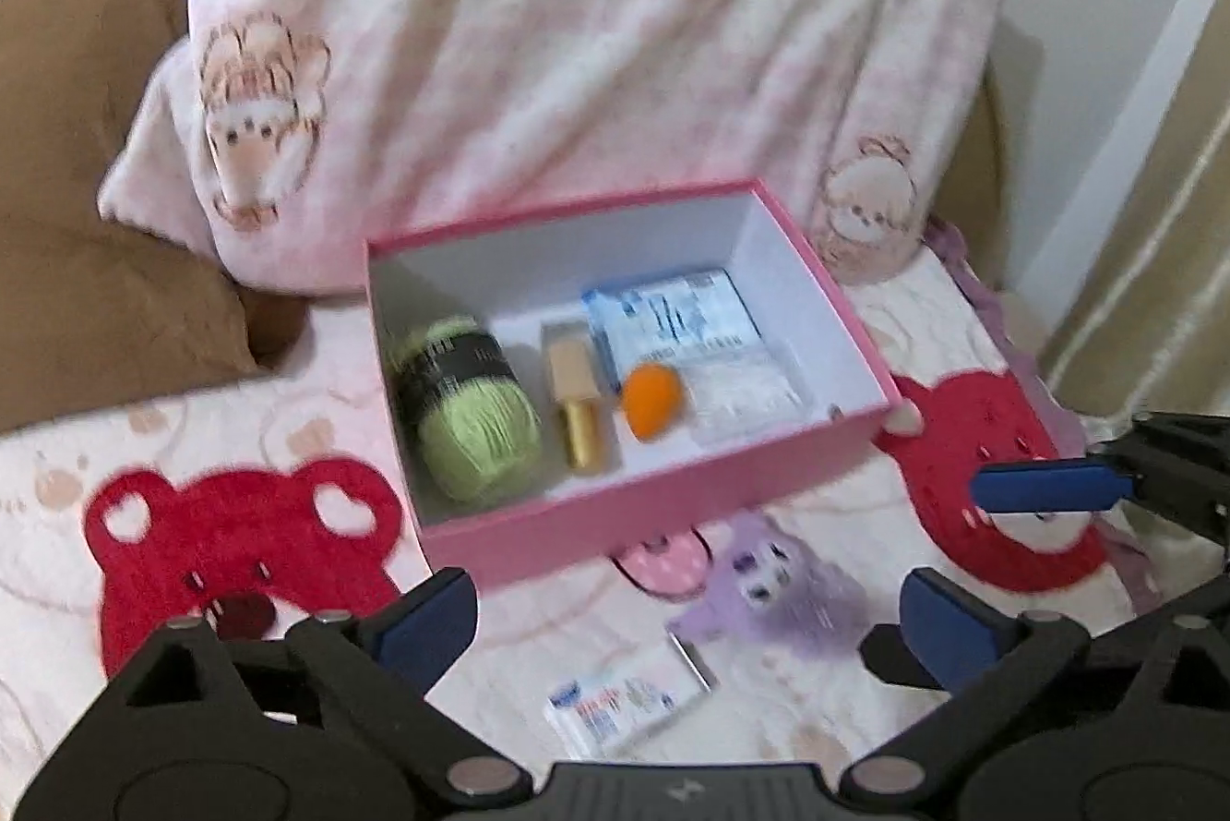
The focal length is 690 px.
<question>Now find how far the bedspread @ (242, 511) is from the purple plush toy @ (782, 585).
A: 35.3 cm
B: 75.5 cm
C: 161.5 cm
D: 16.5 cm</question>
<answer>A</answer>
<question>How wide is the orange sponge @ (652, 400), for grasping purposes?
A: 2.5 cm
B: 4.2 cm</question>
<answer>B</answer>
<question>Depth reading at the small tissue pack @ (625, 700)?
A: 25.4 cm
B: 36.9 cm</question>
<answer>B</answer>
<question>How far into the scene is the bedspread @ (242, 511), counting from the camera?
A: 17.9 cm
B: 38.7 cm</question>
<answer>B</answer>
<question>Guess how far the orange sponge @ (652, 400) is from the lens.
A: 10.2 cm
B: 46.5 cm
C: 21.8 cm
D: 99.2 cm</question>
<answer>B</answer>
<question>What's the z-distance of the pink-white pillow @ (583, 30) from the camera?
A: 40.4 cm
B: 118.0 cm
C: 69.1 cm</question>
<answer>A</answer>
